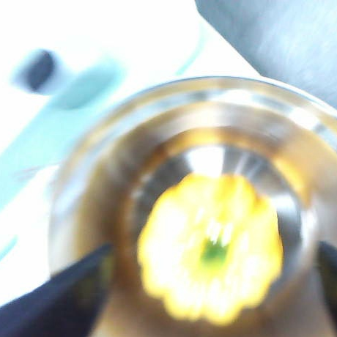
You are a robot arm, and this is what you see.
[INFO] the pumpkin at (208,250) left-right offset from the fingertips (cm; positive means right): -0.3
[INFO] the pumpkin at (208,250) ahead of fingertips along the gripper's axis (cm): 3.8
